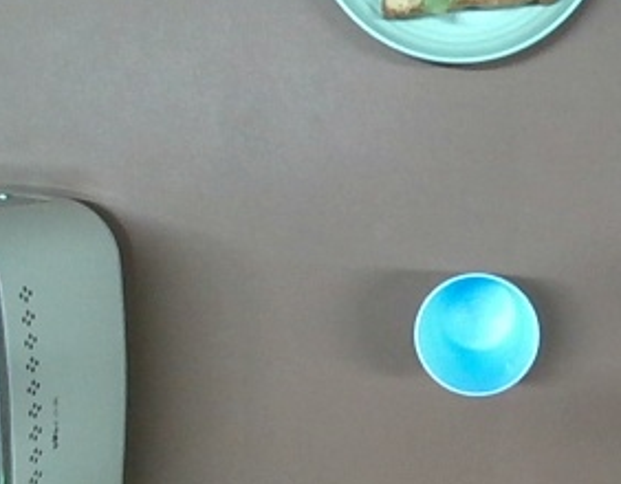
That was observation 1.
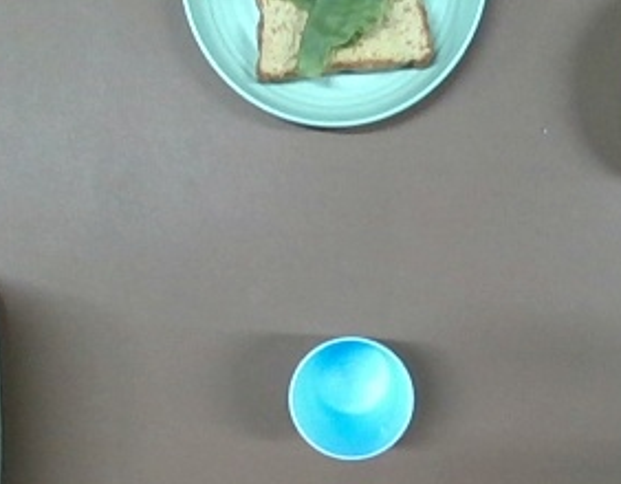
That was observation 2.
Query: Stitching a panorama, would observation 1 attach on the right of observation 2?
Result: no
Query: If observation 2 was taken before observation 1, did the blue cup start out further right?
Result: no
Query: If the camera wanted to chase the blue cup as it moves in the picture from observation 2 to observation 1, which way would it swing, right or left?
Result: right
